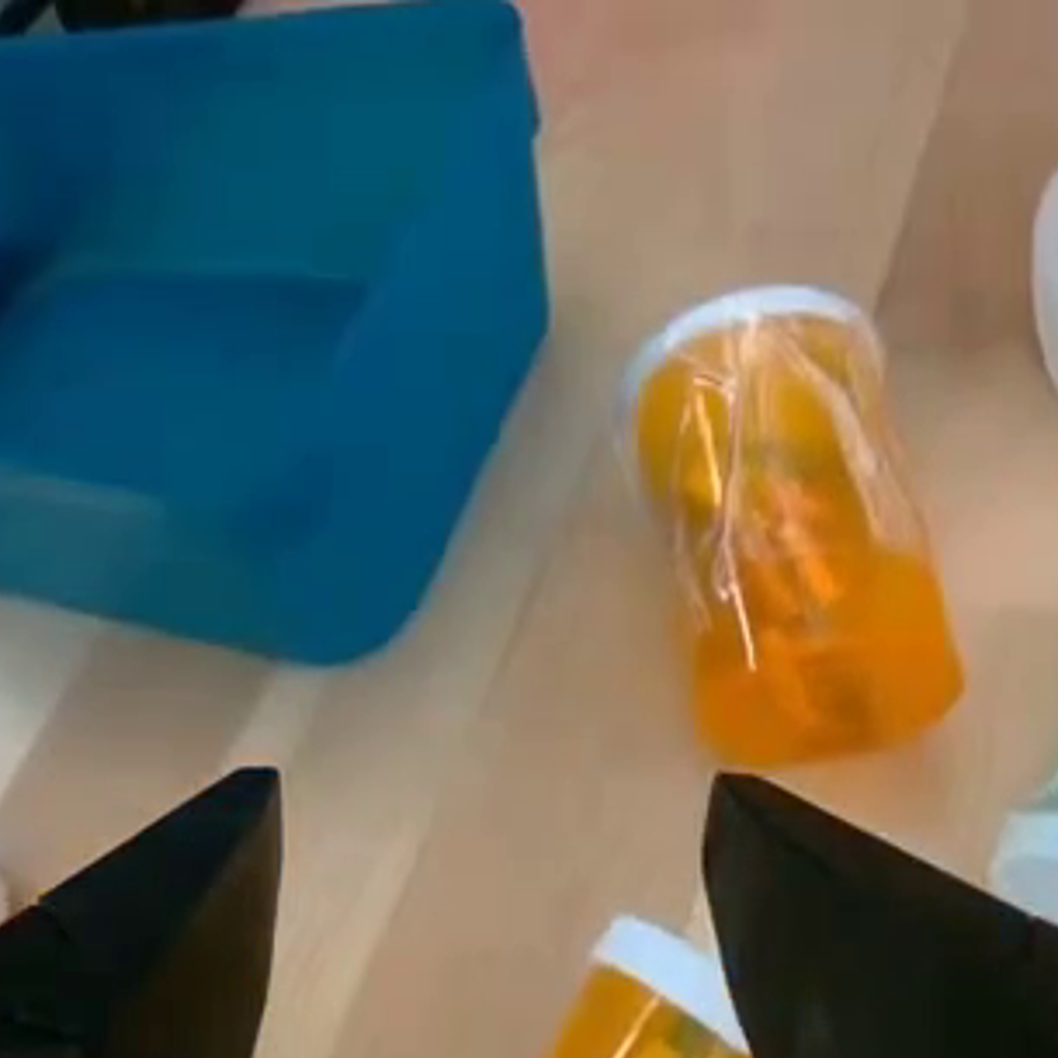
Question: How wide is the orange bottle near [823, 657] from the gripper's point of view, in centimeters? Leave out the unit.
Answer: 3.5

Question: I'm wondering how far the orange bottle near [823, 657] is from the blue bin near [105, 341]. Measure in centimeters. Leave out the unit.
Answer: 22.2

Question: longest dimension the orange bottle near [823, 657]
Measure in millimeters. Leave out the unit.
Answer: 76

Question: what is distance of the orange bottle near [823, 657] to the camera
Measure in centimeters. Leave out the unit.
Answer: 16.3

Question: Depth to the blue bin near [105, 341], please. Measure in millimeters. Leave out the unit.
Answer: 311

